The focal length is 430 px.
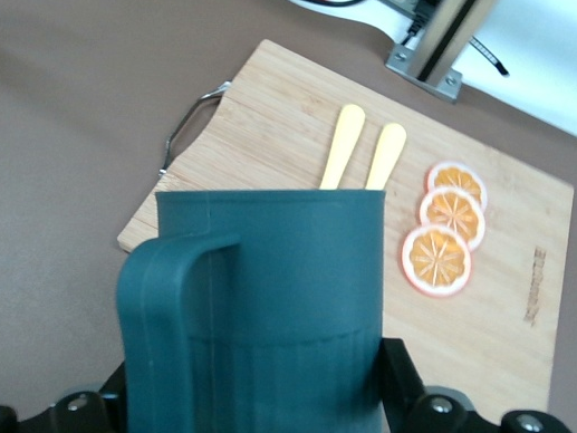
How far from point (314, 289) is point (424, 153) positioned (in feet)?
1.001

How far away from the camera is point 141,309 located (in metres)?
0.094

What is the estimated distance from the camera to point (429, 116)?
0.423 m

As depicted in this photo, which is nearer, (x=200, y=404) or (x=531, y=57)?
(x=200, y=404)

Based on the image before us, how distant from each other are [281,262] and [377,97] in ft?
1.087

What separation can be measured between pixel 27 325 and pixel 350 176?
25.6cm

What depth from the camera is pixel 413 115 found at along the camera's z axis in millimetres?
402

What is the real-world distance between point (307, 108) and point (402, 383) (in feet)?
0.978

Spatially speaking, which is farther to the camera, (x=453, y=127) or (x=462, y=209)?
(x=453, y=127)

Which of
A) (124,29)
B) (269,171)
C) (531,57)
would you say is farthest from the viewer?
(531,57)

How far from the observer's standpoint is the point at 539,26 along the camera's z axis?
1.786 ft

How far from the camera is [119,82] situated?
1.257 ft

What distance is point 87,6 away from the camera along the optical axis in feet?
1.364

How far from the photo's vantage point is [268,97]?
382mm

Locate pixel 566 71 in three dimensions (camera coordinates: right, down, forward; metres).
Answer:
(0.340, -0.177, 0.512)

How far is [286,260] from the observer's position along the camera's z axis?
10.9 cm

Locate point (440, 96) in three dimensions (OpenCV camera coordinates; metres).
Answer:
(0.156, -0.123, 0.436)
